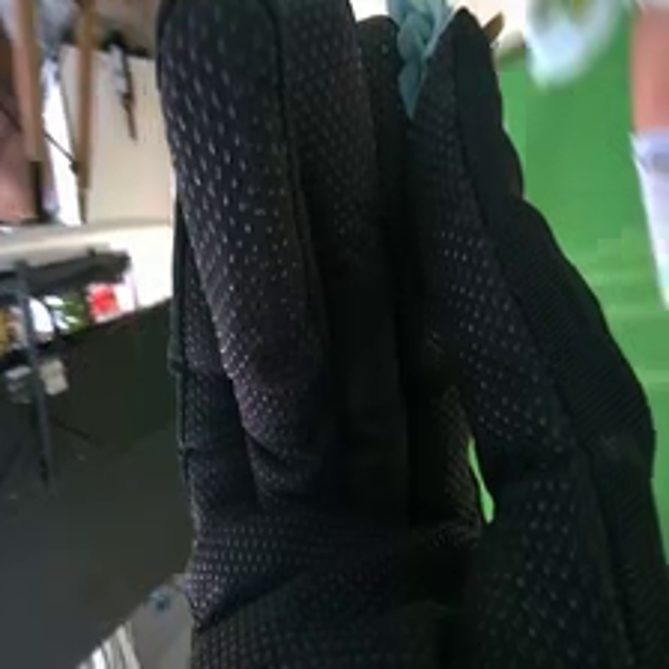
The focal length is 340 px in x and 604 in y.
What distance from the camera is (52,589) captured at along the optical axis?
0.61 metres

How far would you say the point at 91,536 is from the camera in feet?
2.16

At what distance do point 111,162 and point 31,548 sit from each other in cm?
153.4

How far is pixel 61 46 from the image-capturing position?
85.9 centimetres

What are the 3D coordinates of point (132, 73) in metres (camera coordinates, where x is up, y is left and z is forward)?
(0.822, 1.156, 1.887)

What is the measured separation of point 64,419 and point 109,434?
79mm

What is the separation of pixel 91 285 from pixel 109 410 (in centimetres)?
16.3

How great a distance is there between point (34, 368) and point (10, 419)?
0.213ft

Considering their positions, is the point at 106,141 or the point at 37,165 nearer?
the point at 37,165

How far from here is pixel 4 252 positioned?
486mm

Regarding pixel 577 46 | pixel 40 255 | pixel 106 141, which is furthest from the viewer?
pixel 106 141

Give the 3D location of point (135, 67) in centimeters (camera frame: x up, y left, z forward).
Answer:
(84.7, 114.7, 190.1)

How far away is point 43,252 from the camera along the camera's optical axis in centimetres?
54.6

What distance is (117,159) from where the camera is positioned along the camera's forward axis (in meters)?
1.80

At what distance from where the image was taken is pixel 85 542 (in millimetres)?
651

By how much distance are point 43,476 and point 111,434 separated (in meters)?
0.11

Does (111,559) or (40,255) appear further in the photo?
(111,559)

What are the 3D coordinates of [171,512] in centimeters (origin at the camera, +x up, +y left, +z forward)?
(-24.3, 39.7, 80.3)

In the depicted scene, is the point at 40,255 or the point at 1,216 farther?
the point at 1,216

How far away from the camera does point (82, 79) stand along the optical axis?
79.4cm

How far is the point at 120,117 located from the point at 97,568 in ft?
5.37

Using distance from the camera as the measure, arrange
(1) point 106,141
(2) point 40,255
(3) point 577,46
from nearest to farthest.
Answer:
1. (3) point 577,46
2. (2) point 40,255
3. (1) point 106,141

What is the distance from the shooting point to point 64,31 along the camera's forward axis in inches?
33.96
